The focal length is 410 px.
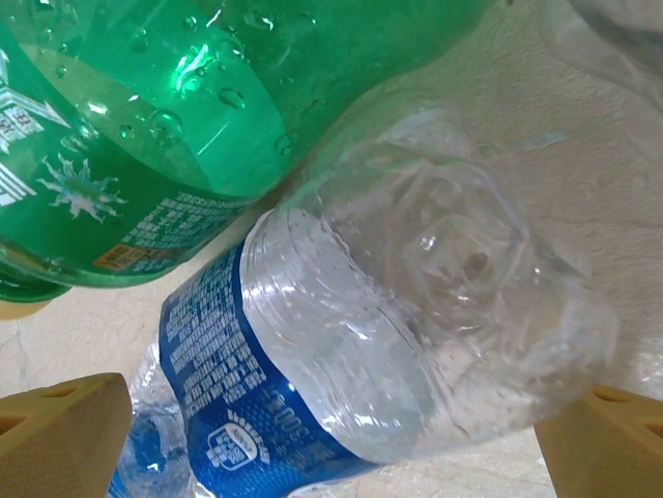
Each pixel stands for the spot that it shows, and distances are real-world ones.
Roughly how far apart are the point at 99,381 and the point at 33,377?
137 mm

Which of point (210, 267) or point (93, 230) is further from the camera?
point (210, 267)

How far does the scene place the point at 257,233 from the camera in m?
0.085

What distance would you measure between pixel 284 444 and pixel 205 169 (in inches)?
2.06

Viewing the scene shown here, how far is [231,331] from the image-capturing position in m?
0.079

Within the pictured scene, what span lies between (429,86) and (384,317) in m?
0.054

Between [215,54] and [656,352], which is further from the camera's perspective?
[656,352]

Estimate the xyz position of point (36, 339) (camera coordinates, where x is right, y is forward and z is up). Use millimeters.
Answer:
(-127, 176, -41)

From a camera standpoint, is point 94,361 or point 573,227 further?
point 94,361

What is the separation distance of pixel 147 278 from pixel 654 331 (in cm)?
11.3

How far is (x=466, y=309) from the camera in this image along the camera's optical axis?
0.077 metres

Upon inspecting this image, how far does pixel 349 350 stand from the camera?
0.074m

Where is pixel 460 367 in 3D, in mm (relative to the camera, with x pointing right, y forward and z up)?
(24, 75, -22)

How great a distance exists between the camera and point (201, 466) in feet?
0.291

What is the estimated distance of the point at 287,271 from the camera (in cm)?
7.7

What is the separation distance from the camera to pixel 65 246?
0.071 metres

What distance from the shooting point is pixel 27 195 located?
64 millimetres

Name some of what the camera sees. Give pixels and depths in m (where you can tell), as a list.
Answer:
- clear blue-labelled bottle (363, 343)
- green bottle (188, 125): 0.062 m
